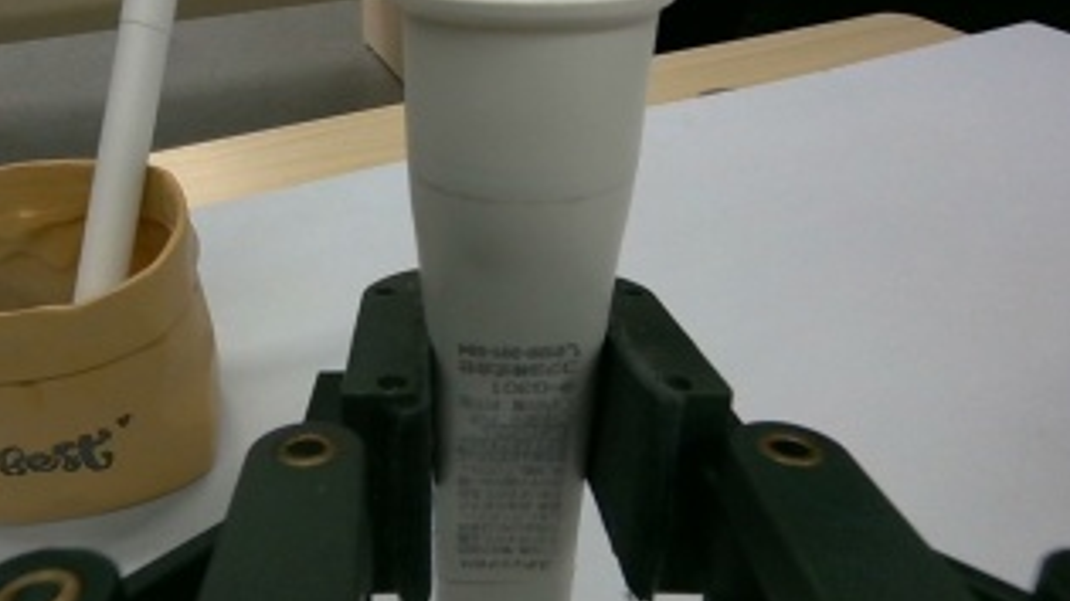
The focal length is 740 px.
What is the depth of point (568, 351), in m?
0.082
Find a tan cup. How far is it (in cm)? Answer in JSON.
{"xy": [52, 392], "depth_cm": 16.9}
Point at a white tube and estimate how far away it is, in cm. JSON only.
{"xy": [528, 25], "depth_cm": 6.2}
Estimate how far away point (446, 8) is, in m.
0.063
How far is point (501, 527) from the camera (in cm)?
9.3
